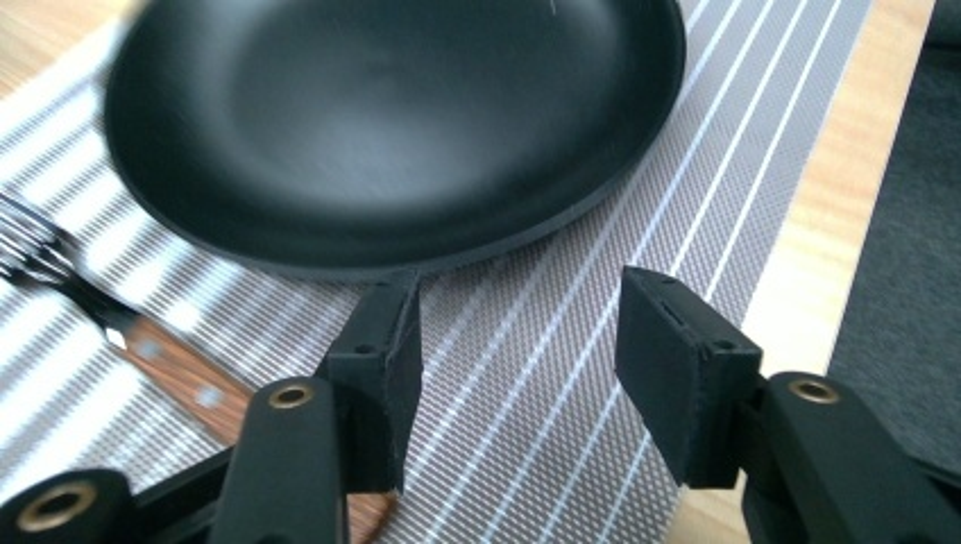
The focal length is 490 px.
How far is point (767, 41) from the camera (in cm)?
21.2
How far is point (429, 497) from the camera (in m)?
0.139
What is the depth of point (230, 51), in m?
0.212
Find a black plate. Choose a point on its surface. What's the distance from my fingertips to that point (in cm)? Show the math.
Where the fingertips would meet: pixel (518, 300), depth ~ 11.2 cm
Black plate: pixel (354, 139), depth ~ 19.4 cm
Ahead = object depth - fingertip depth = 19.4 - 11.2 = 8.2 cm
Right of the fingertips ~ -5.8 cm
Down from the fingertips ~ -5.9 cm
Straight-line distance = sqrt(ahead**2 + right**2 + down**2) = sqrt(8.2**2 + (-5.8)**2 + (-5.9)**2) = 11.6 cm
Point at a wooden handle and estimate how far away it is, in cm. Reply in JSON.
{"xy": [209, 391], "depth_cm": 15.2}
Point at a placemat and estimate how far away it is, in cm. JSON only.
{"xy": [536, 468], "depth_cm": 14.1}
